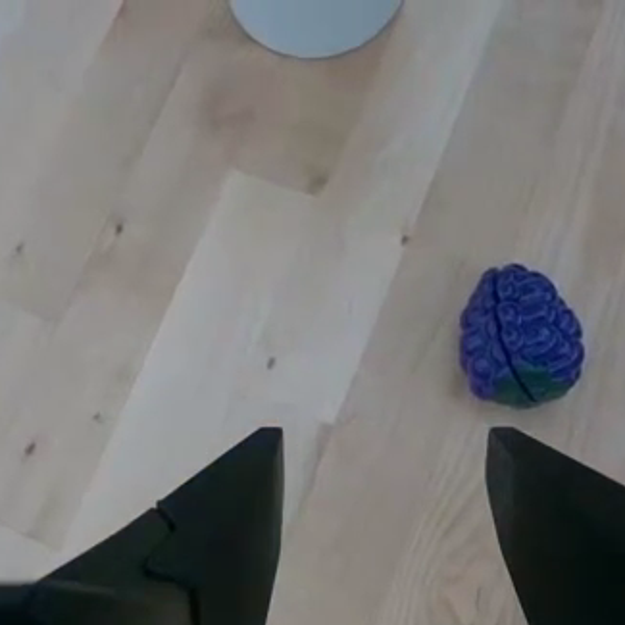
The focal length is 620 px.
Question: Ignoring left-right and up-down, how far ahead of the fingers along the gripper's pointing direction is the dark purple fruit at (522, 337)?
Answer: That'd be 13 cm.

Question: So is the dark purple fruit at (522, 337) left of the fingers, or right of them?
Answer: Right, as far as I can tell.

